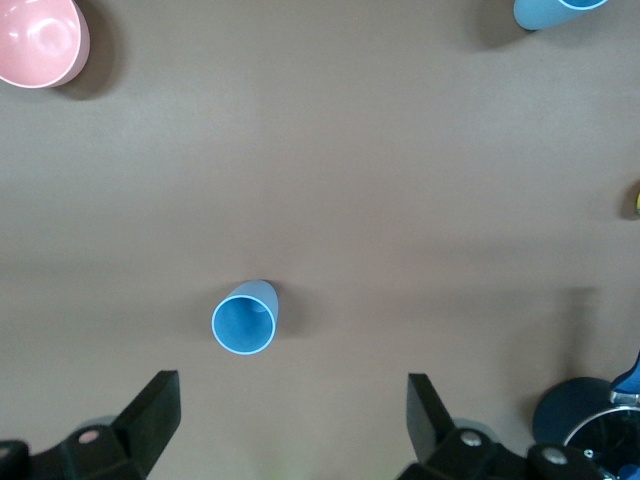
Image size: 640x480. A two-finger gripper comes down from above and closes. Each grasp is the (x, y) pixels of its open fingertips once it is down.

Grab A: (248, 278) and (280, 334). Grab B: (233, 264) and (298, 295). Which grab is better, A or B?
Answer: A

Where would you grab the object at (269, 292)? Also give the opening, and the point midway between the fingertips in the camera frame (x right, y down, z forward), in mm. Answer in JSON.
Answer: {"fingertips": [[218, 297], [280, 327]], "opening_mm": 90, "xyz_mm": [-95, 93, 504]}

